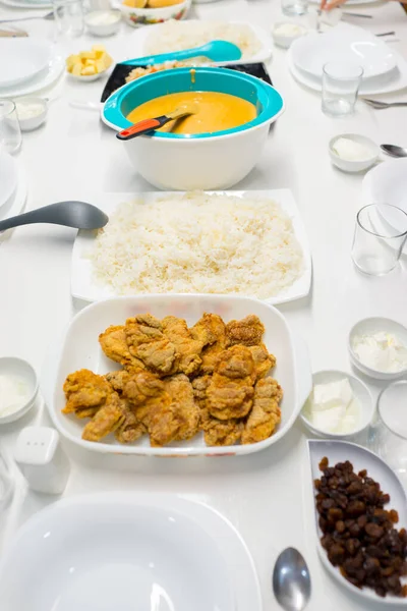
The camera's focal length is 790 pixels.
**Question:** How wide should I open the fingers to get around the plate of fried chicken near [178, 375]? Give it in metres. Use a full sentence.
**Answer:** Side to side, the width of the plate of fried chicken near [178, 375] is about 0.20 metres.

**Question:** Does a 0.3 metres opening suffice to grasp the rectangular white plate near [190, 311] across its width? Return a boolean.
**Answer:** true

**Question:** Compute the depth of the black serving tray near [127, 69] in camera coordinates. Give it in metres. Use a full sentence.
**Answer:** The distance between the lens and the black serving tray near [127, 69] is 1.54 metres.

**Question:** I'd like to know the width of the white bowl under turquoise bowl near [201, 147]. Give it in metres. Use a full sentence.
**Answer:** The white bowl under turquoise bowl near [201, 147] measures 0.27 metres across.

**Question:** How long is the plate of fried chicken near [178, 375] in actual size? Give it in metres. Use a full sentence.
**Answer:** A ruler laid along the plate of fried chicken near [178, 375] would read about 0.32 metres.

**Question:** The white rectangular plate of rice near [193, 246] — how long is it? Give it in metres. Use a full sentence.
**Answer:** Taking its longest dimension, the white rectangular plate of rice near [193, 246] measures about 0.35 metres.

